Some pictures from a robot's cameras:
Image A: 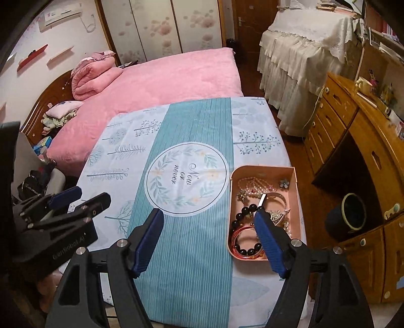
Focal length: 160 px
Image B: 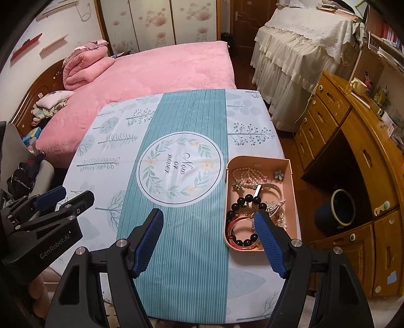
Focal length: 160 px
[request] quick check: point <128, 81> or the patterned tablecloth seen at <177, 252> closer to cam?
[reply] The patterned tablecloth seen at <177, 252>
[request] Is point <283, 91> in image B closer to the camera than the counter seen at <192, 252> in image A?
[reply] No
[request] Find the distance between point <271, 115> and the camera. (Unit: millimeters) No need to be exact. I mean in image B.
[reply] 1309 millimetres
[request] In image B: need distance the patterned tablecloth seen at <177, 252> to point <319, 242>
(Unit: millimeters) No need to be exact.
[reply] 907 millimetres
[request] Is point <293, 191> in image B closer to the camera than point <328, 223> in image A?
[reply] Yes
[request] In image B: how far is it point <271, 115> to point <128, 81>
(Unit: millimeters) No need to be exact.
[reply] 1278 millimetres
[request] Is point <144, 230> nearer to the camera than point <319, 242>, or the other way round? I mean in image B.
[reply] Point <144, 230>
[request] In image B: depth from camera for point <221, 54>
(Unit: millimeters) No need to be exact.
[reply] 1094 millimetres
